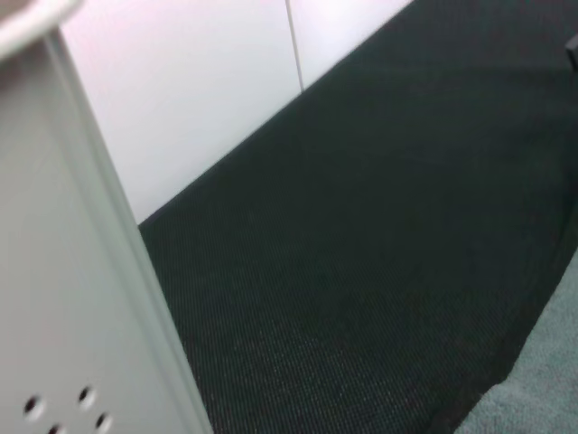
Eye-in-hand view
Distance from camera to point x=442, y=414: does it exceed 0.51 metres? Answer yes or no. No.
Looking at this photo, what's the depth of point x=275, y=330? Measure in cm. 31.4 centimetres, roughly.
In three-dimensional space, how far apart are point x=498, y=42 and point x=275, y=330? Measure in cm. That's roughly 38.8 centimetres.
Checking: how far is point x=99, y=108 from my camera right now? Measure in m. The camera is 0.367 metres from point x=99, y=108.
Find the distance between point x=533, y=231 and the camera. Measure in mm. Approximately 336 millimetres.
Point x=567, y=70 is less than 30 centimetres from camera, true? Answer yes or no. No.
